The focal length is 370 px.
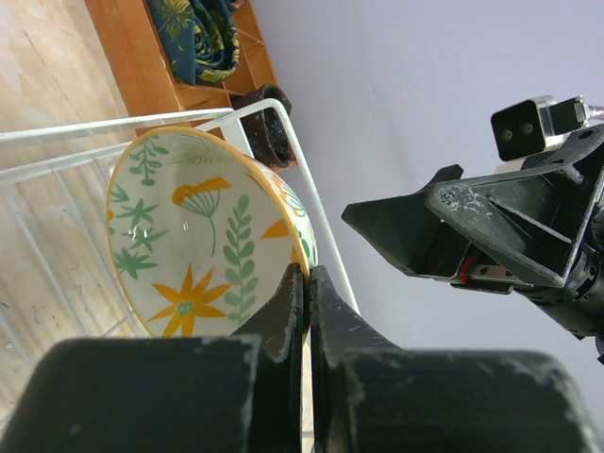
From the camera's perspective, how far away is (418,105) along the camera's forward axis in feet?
1.670

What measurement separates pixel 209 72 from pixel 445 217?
0.726 ft

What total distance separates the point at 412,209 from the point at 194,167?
17.1 cm

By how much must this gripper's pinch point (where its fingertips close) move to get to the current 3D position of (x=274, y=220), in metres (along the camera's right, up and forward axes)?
(-0.016, 0.022, 0.021)

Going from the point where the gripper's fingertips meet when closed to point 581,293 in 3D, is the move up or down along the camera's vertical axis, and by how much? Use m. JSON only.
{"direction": "down", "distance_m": 0.026}

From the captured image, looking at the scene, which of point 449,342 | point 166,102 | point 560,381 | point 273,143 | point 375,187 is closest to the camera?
point 560,381

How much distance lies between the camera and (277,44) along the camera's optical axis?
1.712 ft

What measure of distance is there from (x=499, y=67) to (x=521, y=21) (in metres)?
0.055

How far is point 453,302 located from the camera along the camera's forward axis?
0.598 m

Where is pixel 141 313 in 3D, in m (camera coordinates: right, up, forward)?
(-0.087, -0.046, 0.193)

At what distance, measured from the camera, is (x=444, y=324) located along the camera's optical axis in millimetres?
614

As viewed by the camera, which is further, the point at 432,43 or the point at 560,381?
the point at 432,43

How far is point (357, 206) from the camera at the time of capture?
0.265 m

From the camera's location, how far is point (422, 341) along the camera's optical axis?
0.634 metres

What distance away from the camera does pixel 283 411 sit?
56mm

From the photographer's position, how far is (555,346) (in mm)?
582

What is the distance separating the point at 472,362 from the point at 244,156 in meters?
0.127

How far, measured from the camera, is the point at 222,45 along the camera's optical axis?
32.7 cm

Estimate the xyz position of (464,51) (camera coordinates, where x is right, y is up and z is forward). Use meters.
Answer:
(0.205, 0.228, 0.475)

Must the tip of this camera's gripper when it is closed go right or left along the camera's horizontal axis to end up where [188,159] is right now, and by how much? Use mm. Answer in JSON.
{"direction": "left", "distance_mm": 56}

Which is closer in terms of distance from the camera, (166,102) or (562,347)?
(166,102)

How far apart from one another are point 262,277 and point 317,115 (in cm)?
41.0

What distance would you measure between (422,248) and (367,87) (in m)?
0.318

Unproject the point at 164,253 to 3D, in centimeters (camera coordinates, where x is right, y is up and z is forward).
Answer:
(-7.7, -1.4, 19.8)

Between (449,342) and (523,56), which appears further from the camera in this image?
(449,342)

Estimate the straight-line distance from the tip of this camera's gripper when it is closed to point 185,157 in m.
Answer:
0.079

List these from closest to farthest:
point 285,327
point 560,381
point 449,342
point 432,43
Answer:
point 560,381 → point 285,327 → point 432,43 → point 449,342
